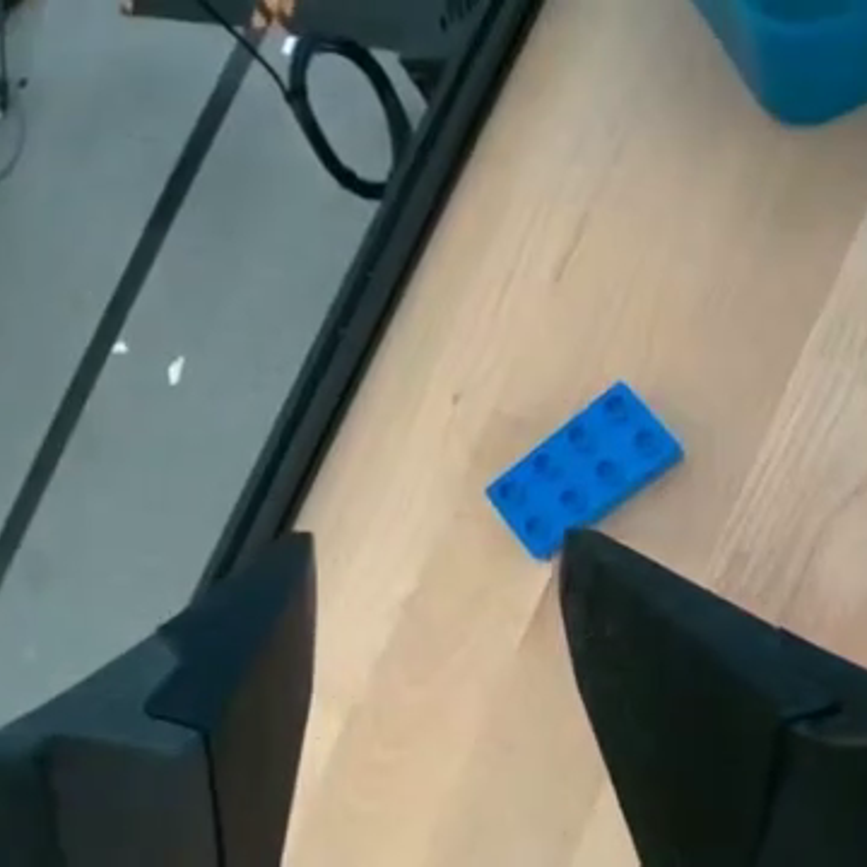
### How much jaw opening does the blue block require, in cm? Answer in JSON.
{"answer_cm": 3.3}

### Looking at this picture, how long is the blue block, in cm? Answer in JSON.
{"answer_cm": 6.4}

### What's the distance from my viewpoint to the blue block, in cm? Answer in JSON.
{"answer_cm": 27.2}

